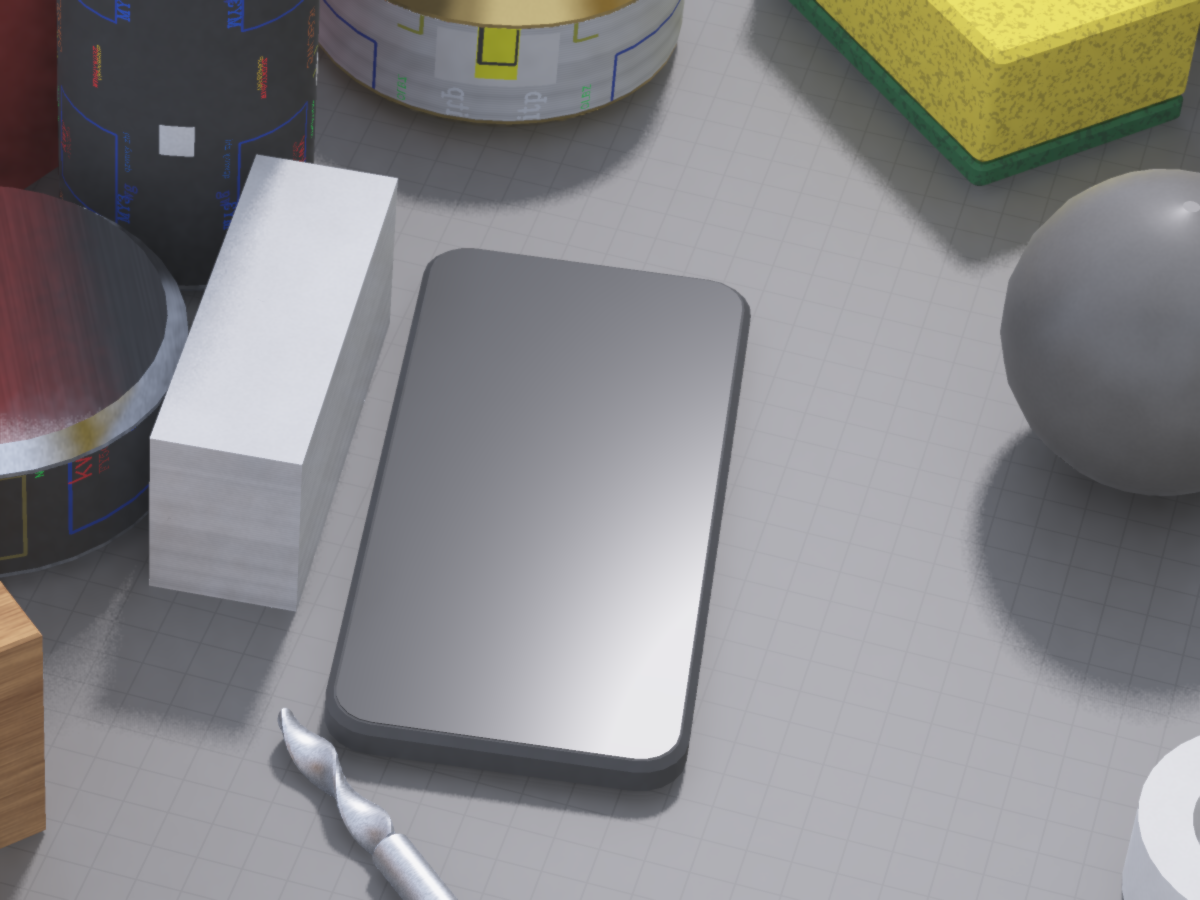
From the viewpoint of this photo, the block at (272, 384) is 826 mm away.
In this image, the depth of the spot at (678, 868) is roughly 796 mm.
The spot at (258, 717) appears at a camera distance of 816 mm.
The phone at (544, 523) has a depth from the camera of 848 mm.
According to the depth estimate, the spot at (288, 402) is 823 mm from the camera.
